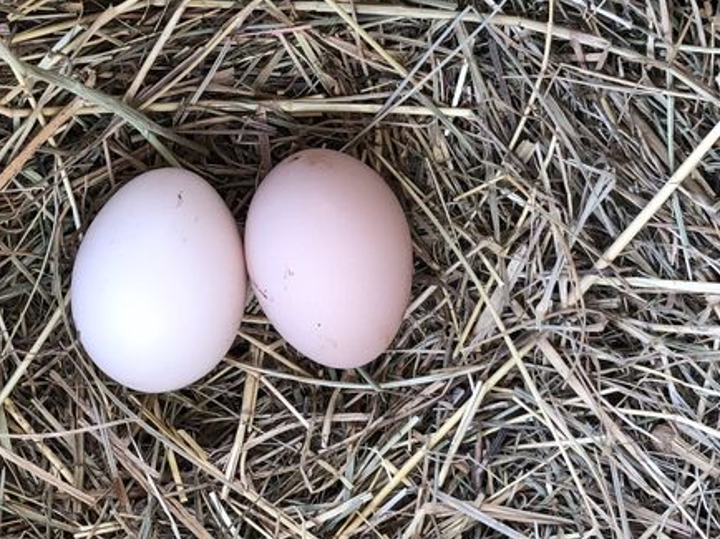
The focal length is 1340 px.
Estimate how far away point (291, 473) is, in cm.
36.9
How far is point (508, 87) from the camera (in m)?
0.350
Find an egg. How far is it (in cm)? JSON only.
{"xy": [329, 257], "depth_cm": 32.2}
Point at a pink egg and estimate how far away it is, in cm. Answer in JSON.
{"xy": [160, 282], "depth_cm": 32.2}
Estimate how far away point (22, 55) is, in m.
0.341
